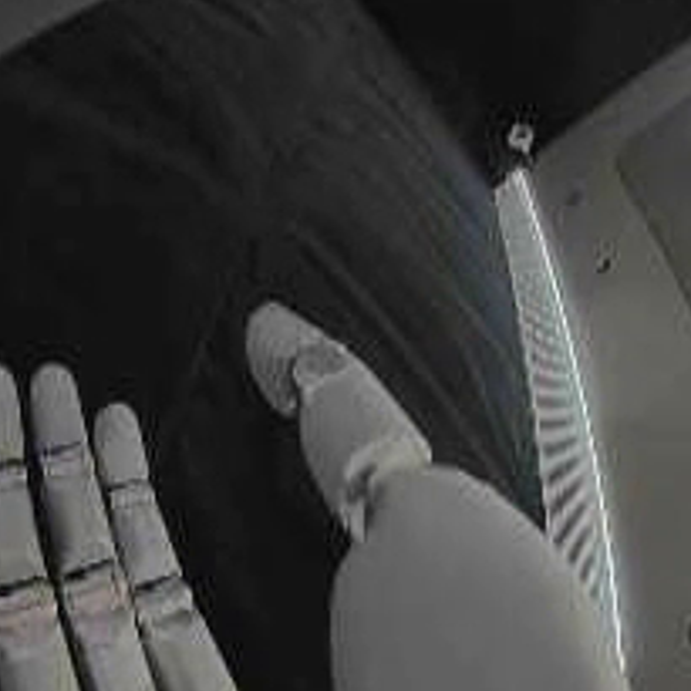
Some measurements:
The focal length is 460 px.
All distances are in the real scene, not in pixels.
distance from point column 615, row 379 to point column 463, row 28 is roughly 6 ft
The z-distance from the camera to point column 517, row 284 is 7 ft.
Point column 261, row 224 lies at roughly 3 ft from the camera.
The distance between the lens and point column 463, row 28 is 8 ft.
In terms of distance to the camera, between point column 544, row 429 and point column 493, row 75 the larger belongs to point column 493, row 75.
